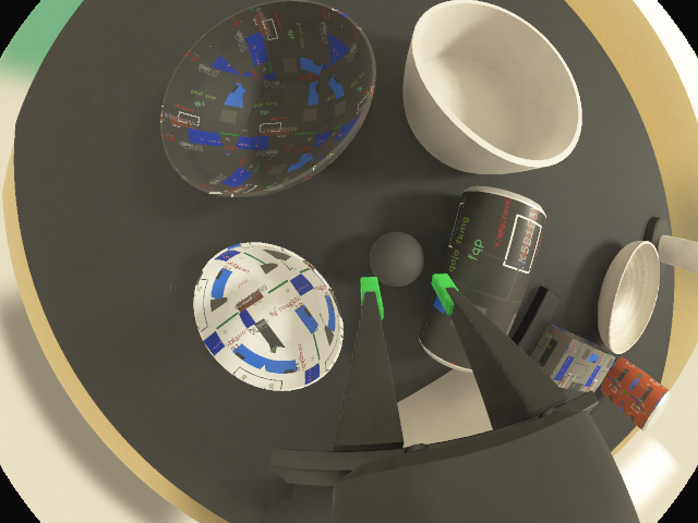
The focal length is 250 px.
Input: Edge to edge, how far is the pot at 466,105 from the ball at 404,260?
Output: 6.2 cm
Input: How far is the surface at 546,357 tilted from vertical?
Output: 0 degrees
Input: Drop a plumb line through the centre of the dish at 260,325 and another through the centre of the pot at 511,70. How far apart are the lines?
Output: 24.0 cm
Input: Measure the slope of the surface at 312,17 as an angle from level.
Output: 79 degrees
